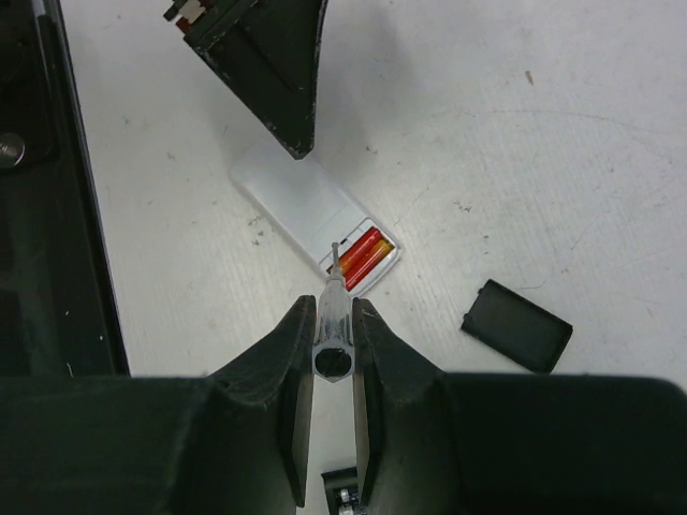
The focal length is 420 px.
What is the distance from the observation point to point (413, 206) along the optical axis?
0.304 metres

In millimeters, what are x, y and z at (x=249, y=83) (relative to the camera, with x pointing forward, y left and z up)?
(208, 45, 86)

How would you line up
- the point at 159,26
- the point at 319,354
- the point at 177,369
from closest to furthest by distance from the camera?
the point at 319,354, the point at 177,369, the point at 159,26

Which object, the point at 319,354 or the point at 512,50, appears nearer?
the point at 319,354

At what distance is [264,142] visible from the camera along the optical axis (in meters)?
0.324

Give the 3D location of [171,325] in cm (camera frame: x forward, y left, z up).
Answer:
(30.6, 12.4, -5.1)

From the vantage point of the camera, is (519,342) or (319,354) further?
(519,342)

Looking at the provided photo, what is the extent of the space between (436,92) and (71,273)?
30.9 centimetres

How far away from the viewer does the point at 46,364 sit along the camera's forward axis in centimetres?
30.8

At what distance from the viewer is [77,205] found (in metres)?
0.328

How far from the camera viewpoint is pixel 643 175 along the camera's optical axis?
29.2cm

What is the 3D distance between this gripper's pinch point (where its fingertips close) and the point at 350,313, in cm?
1.5

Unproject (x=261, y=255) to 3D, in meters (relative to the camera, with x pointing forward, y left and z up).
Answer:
(0.308, 0.058, 0.000)

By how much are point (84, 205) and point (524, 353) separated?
0.342 m

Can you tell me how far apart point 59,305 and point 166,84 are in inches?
7.57

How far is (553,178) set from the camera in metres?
0.298

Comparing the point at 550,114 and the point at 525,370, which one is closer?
the point at 525,370

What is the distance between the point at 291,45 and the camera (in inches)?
8.13

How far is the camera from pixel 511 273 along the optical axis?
28.9 cm

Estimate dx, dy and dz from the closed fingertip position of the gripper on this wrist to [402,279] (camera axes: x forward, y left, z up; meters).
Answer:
(0.147, -0.045, 0.002)

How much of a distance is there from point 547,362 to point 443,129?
0.581 feet

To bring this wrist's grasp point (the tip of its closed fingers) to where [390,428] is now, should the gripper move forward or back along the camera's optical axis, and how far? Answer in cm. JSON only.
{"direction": "back", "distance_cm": 9.9}

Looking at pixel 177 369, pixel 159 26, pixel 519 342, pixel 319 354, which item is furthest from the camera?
pixel 159 26

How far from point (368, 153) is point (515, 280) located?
138 millimetres

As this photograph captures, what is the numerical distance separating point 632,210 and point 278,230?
0.248 metres

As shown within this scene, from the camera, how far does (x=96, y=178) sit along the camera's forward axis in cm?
33.3

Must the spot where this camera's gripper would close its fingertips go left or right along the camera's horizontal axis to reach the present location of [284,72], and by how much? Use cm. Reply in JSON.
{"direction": "left", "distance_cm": 2.5}
